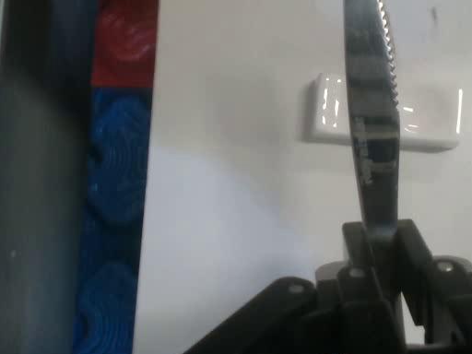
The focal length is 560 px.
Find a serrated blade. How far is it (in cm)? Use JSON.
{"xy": [374, 117], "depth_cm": 15.5}
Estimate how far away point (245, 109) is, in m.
0.300
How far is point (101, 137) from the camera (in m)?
0.531
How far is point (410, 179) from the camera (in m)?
0.290
